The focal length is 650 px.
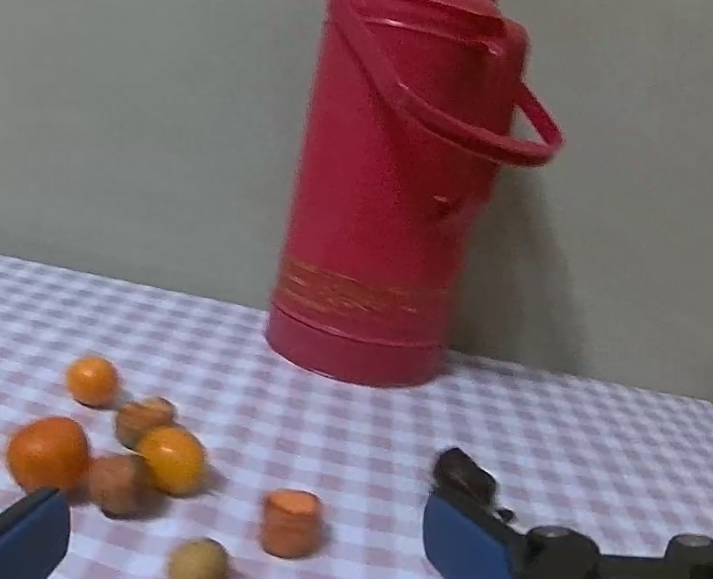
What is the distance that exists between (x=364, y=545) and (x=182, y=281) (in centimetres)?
40.7

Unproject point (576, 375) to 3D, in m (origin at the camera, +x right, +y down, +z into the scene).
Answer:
(0.230, 0.085, 0.652)

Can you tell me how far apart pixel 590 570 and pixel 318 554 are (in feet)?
0.761

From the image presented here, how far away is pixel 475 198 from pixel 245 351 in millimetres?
213

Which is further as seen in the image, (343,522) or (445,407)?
(445,407)

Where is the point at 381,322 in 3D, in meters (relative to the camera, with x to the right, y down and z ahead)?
(0.019, 0.024, 0.489)

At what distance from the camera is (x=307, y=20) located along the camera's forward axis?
581 millimetres

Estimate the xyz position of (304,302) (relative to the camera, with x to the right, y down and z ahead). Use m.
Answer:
(-0.040, 0.010, 0.502)

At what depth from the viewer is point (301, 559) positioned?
0.287 m

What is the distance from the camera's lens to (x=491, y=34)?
0.433m

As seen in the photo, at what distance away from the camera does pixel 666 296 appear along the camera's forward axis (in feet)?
2.067

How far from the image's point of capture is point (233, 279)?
2.115ft

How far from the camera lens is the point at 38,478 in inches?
10.41

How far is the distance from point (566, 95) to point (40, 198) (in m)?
0.540

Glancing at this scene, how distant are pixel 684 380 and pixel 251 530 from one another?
541 mm

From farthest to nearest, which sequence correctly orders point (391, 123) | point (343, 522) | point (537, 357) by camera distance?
point (537, 357) > point (391, 123) > point (343, 522)

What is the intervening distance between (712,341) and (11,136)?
780 millimetres

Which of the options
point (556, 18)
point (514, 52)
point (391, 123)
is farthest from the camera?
point (556, 18)

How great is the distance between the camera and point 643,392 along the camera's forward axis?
62.7 centimetres

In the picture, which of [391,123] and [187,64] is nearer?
[391,123]

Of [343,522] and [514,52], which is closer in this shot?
[343,522]

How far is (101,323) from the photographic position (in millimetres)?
498

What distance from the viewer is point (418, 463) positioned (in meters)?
0.401
